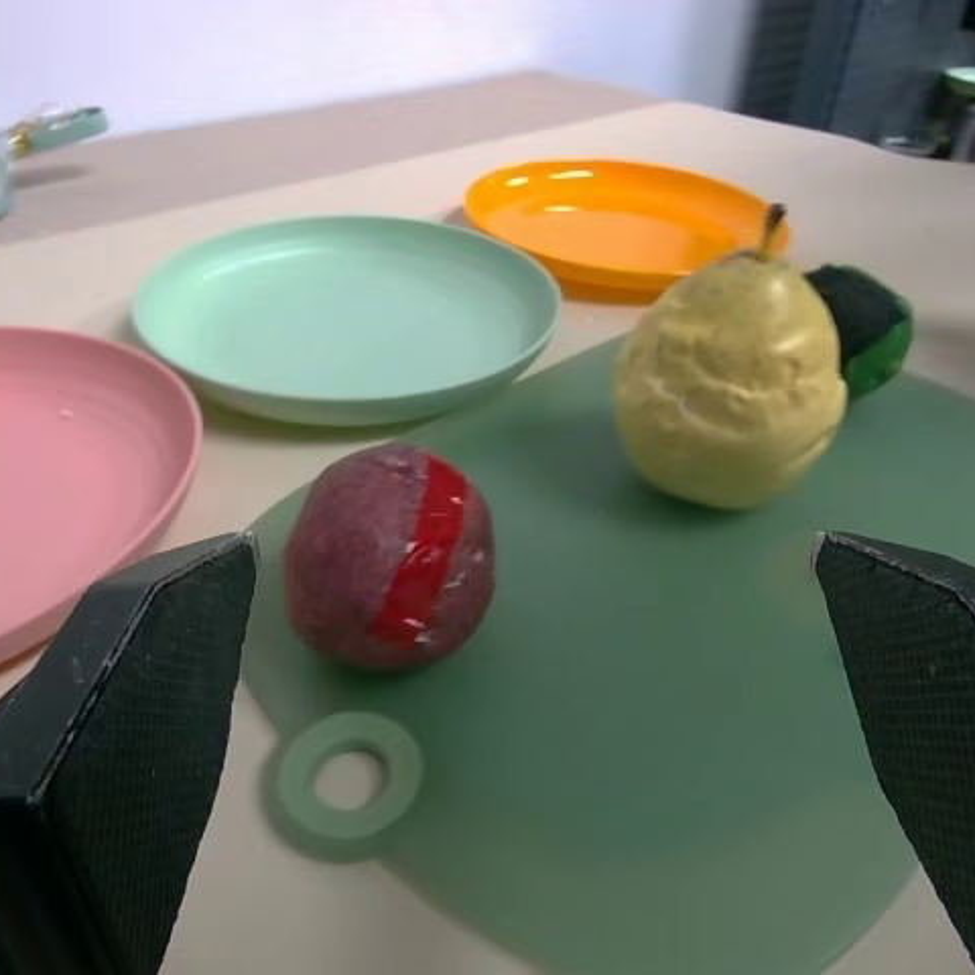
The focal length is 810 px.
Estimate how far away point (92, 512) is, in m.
0.259
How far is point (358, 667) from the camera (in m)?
0.202
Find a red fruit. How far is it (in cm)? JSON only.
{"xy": [391, 555], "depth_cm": 18.9}
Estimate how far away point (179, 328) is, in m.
0.360
